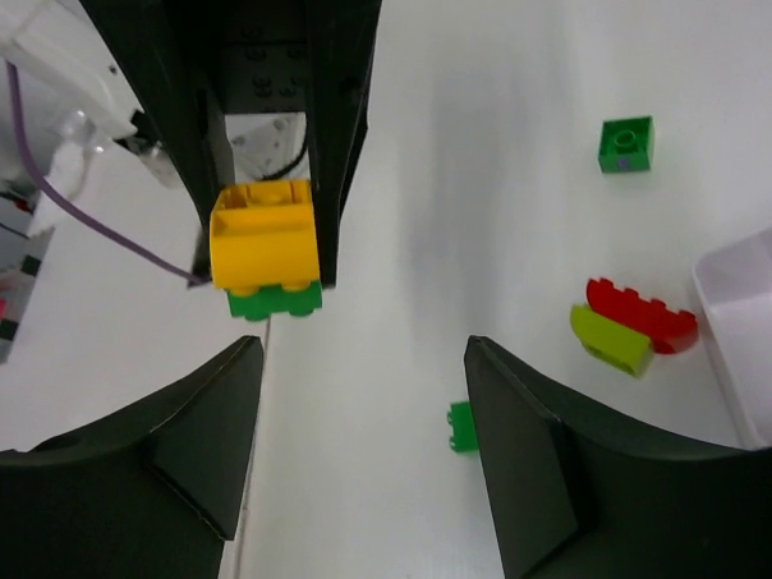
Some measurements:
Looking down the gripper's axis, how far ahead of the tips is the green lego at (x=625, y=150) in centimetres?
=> 20.9
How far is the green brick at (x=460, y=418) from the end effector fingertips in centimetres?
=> 19.3
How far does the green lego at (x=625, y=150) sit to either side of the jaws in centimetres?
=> 18.0 right
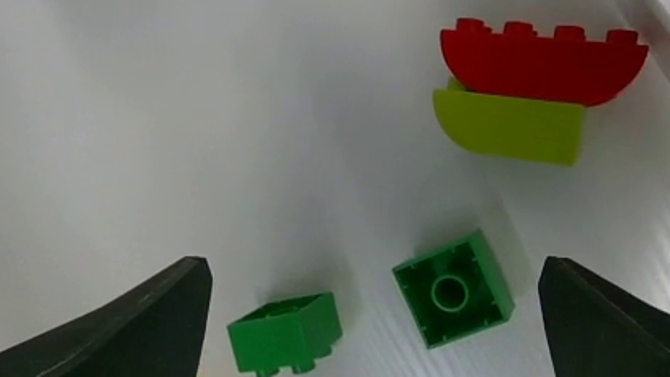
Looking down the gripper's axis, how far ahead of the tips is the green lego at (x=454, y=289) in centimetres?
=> 3.8
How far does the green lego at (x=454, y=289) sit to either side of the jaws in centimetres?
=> 2.8 right
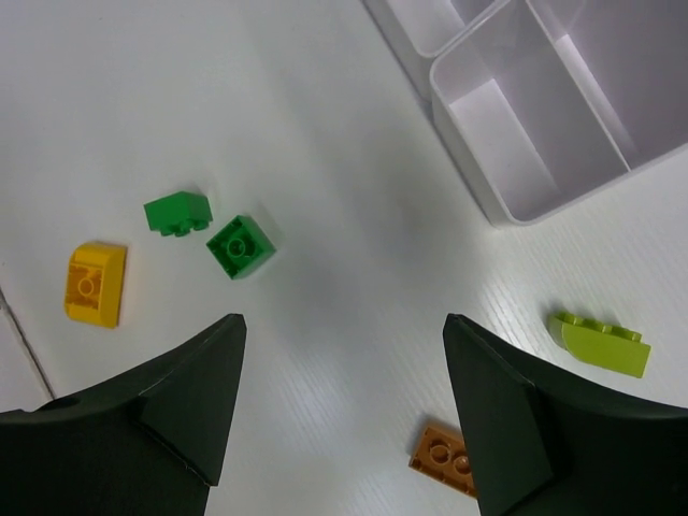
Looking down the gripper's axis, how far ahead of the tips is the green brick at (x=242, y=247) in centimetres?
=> 12.0
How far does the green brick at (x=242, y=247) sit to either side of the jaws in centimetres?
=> 7.2 left
